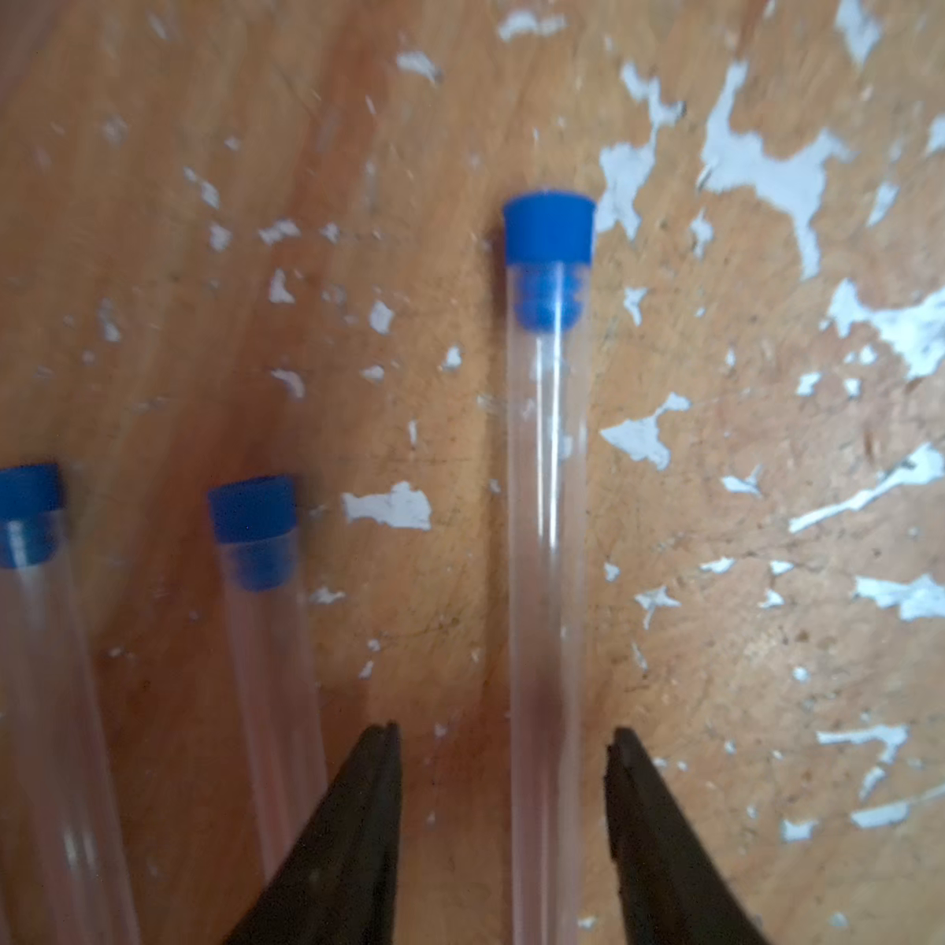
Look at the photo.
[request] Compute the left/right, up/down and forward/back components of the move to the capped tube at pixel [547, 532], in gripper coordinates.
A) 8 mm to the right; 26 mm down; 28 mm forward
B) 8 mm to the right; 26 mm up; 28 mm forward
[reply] B)
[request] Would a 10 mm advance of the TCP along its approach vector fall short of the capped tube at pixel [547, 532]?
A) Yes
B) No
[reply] A)
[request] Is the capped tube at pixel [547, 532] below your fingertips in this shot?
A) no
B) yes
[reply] A)
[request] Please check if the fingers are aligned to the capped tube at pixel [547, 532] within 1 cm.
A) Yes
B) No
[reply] B)
